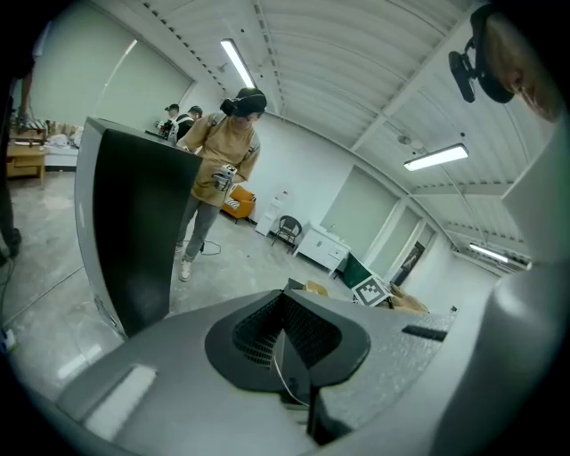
Between the surface at (338, 295) and the surface at (202, 297), what's the distance? No need to be exact. Reply in plain English.
distance from the surface at (338, 295) to the surface at (202, 297) is roughly 2.3 m

Is distance camera to the surface at (256, 282) smaller than 3 m? True or false?
True.

Taking 0.5 m as the threshold, is the surface at (202, 297) beyond it from the camera? True or false?
True.

Depth reading at the surface at (274, 139)? No need to be exact. Reply in plain English.
In this image, the depth of the surface at (274, 139) is roughly 3.0 m.

